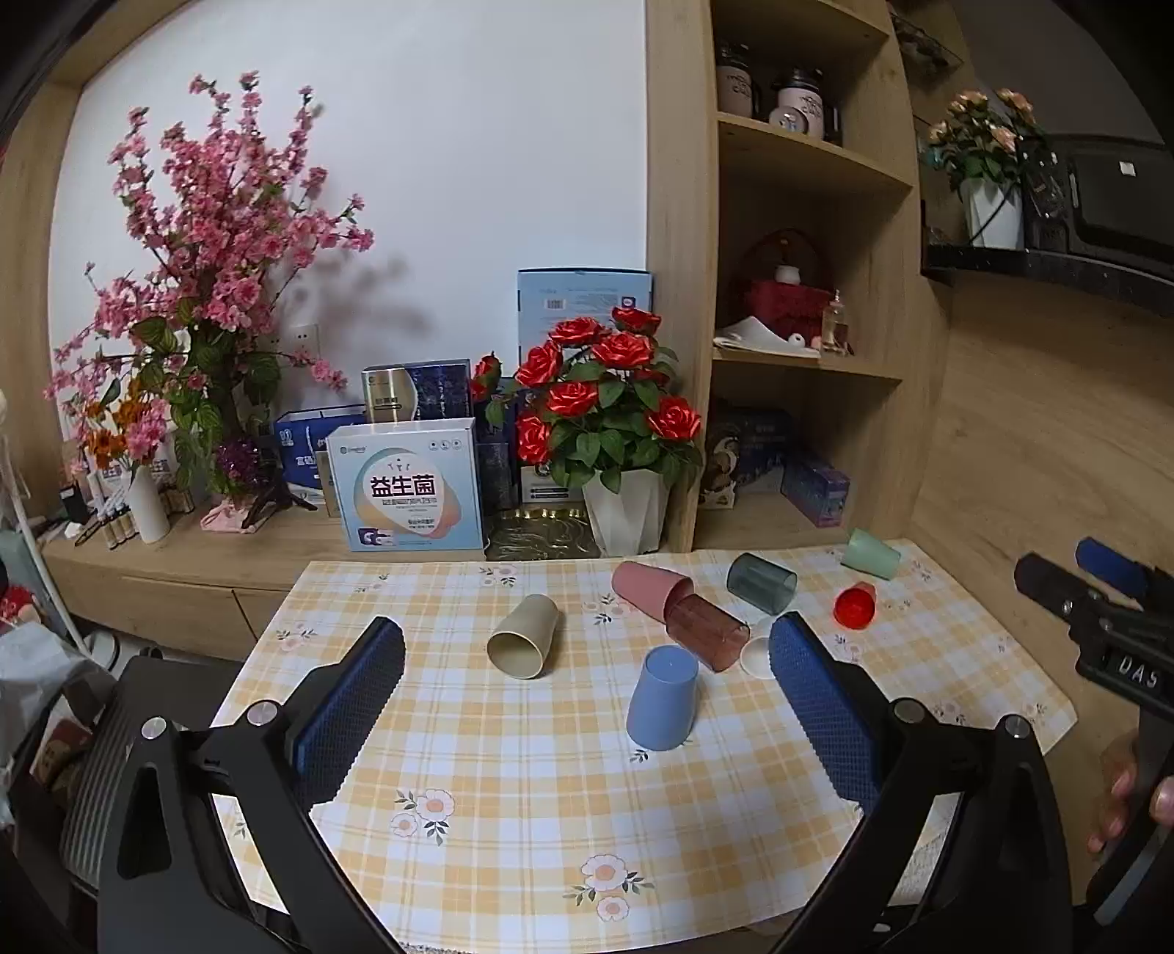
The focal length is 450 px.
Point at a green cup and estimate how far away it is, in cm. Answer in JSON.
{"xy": [866, 555], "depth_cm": 68.0}
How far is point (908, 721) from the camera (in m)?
0.061
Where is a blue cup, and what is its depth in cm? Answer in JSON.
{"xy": [662, 707], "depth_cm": 39.0}
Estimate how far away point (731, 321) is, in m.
0.884
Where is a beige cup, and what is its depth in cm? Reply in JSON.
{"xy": [519, 630], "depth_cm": 49.0}
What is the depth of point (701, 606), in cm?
54.7
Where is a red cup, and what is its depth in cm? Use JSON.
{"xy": [853, 610], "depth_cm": 57.9}
